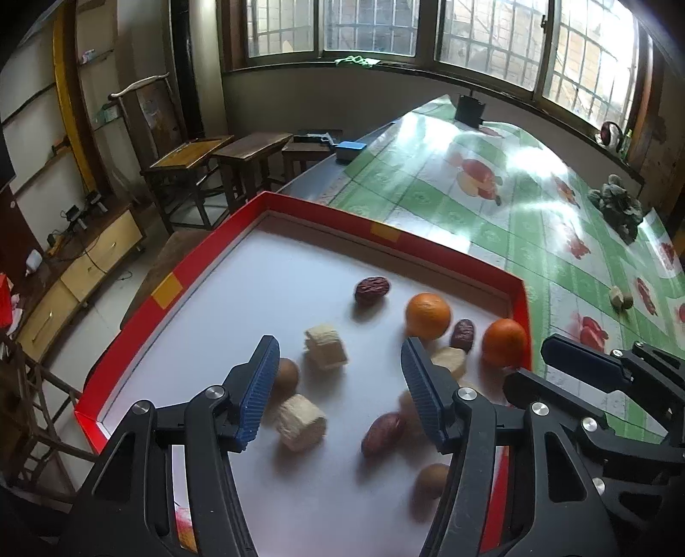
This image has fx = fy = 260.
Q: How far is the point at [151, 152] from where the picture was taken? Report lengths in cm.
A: 108.8 cm
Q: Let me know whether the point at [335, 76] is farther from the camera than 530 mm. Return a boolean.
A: true
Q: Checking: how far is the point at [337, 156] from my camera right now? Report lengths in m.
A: 0.374 m
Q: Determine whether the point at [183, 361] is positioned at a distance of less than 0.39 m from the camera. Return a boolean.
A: true
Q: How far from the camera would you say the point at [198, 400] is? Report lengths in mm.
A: 69 mm
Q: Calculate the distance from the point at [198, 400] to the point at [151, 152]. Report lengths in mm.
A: 1636 mm
